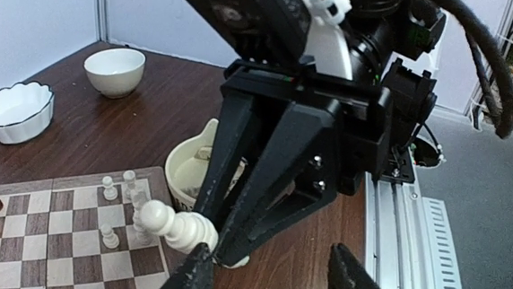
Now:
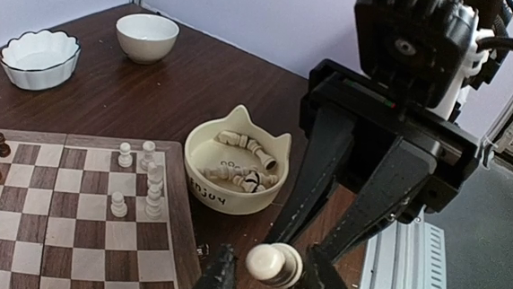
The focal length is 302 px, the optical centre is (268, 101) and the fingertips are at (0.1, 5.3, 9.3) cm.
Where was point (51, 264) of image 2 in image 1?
out of view
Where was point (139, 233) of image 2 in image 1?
[133, 260]
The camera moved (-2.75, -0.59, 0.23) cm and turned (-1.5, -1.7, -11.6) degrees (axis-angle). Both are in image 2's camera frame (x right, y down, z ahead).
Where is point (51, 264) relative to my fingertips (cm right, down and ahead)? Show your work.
Same point in image 1: out of view, so can't triangulate
Estimated depth ≈ 18.5 cm
Right of the camera ≈ -18.4 cm
Down from the camera ≈ 13.8 cm
From the fingertips = (right, down, depth) - fingertips = (-18.4, 13.8, 18.5) - (0.1, 5.3, 9.3) = (-18.5, 8.5, 9.2) cm
Is that point where the fingertips would close? no
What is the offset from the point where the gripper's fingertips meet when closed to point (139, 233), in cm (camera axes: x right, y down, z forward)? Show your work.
Same point in image 1: (133, 260)
Lens distortion: too large to triangulate
Estimated depth ≈ 24.4 cm
Right of the camera ≈ -11.9 cm
Down from the camera ≈ 12.2 cm
From the fingertips = (right, down, depth) - fingertips = (-11.9, 12.2, 24.4) - (0.1, 5.3, 9.3) = (-12.0, 6.9, 15.1) cm
Is that point where the fingertips would close? no
